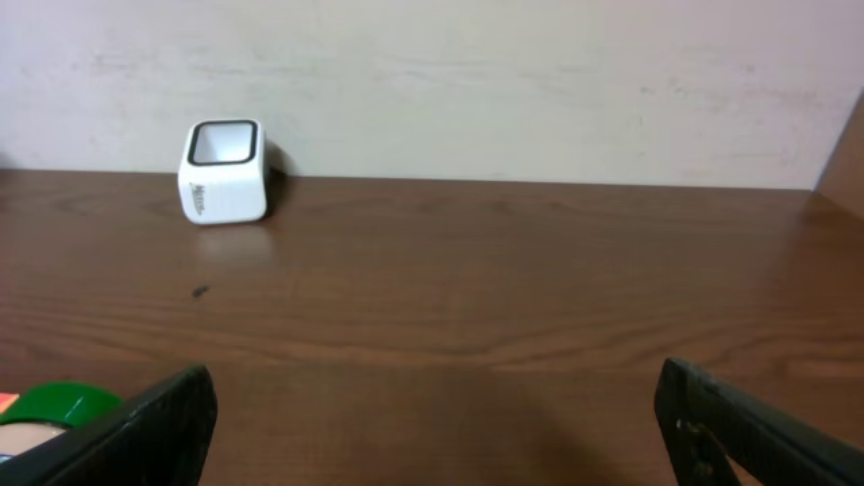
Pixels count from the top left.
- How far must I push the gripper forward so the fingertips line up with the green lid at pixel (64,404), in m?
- 0.084 meters
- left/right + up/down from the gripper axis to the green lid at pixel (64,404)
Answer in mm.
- left 176 millimeters and down 87 millimeters
